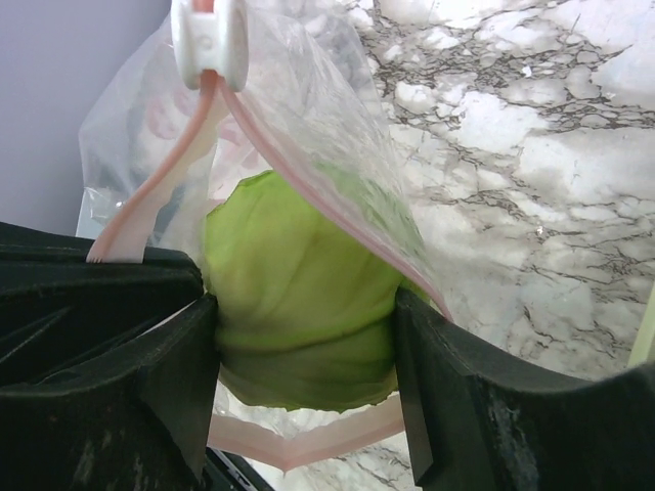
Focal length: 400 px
The sideways correction needed to align the end effector with the white slider at pixel (210, 41) is 1.9 cm left.
In the gripper's forward direction, the gap from the tips to the white slider at pixel (210, 41) measures 0.6 cm.
